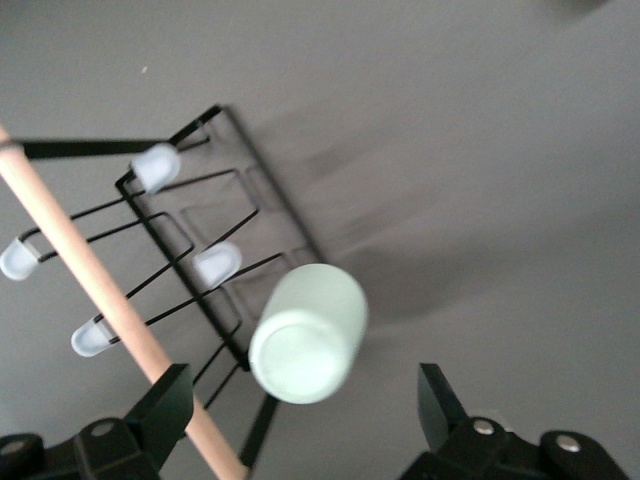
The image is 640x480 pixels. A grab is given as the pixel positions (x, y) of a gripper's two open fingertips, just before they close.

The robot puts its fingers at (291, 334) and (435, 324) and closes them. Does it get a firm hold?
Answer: No

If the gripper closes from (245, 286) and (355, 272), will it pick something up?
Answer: No

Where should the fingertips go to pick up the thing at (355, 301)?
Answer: [[246, 314], [367, 350]]

